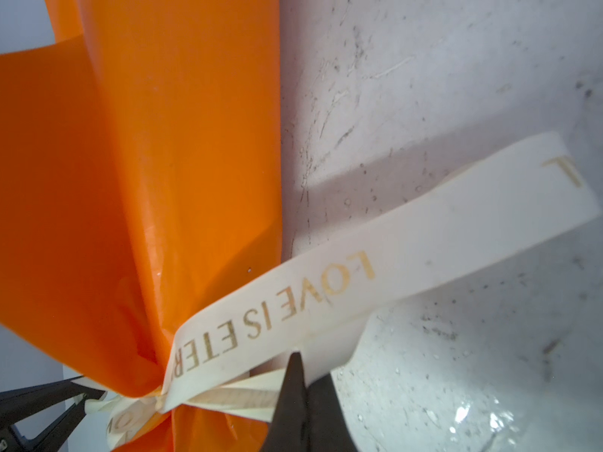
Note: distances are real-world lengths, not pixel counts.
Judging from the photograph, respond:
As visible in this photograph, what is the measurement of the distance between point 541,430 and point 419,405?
41 mm

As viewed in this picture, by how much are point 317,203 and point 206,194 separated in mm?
58

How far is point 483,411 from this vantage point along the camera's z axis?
0.10 metres

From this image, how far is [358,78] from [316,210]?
0.219 feet

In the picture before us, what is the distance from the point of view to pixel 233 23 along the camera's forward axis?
11.4cm

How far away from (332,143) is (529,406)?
12.9cm

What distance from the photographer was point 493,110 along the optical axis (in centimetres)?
9.5

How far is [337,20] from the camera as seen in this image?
0.429ft

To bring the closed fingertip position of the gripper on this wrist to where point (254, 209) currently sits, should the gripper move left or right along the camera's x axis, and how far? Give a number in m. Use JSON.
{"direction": "left", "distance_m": 0.025}

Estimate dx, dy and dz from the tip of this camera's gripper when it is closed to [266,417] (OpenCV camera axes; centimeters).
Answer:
(-1.5, 2.9, 1.6)

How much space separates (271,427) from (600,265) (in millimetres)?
110

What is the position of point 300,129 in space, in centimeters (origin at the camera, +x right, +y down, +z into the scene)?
(-0.1, -5.3, 14.7)

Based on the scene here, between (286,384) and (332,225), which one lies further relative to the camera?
(332,225)

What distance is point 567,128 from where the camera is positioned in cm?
8.3

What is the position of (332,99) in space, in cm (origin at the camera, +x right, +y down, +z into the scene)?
(1.7, -6.4, 13.4)

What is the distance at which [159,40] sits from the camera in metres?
0.10

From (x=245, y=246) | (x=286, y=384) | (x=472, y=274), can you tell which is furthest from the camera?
(x=245, y=246)

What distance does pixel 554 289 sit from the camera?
87 millimetres

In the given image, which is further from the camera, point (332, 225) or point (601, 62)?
point (332, 225)

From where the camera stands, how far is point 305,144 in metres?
0.14

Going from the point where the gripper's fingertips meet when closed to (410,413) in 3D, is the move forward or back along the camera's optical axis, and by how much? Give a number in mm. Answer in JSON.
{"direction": "forward", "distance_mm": 21}

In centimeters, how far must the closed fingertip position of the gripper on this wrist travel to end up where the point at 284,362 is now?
1.7

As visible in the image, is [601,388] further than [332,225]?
No

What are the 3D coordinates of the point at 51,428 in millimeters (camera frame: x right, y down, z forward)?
(-202, 153, 212)

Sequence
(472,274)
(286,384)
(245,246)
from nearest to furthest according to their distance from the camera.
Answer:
(286,384) < (472,274) < (245,246)

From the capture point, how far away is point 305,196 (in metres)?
0.15

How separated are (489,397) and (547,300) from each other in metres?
0.04
